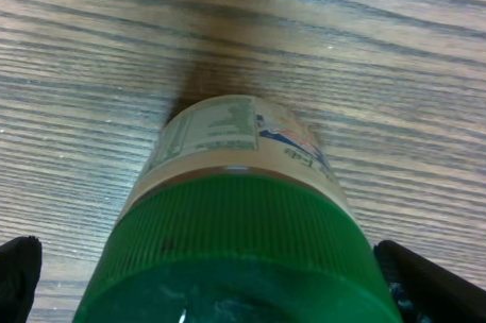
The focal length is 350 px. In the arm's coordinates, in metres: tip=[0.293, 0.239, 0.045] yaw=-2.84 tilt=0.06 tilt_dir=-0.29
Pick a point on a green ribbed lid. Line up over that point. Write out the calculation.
Green ribbed lid: pixel (235, 249)
Going straight down, the gripper lands at: (214, 166)
Gap right in the picture ≈ 0.007 m
Gap up in the picture ≈ 0.028 m, after correcting for the viewing angle (in raw pixels, the point is below the landing spot)
Picture right, in the arm's axes = (cos(yaw), sin(yaw)) = (cos(-2.84), sin(-2.84)) = (-0.955, -0.297)
Picture up, in the arm's axes = (-sin(yaw), cos(yaw)) = (0.297, -0.955)
Move = gap right × picture right + gap up × picture up = 0.007 × (-0.955, -0.297) + 0.028 × (0.297, -0.955) = (0.002, -0.029) m
Target = tip + move = (0.293, 0.239) + (0.002, -0.029) = (0.295, 0.210) m
Length of the move = √(0.002² + (-0.029)²) = 0.029 m
Lined up already (within 0.02 m)? 0.029 ≥ 0.02, so no
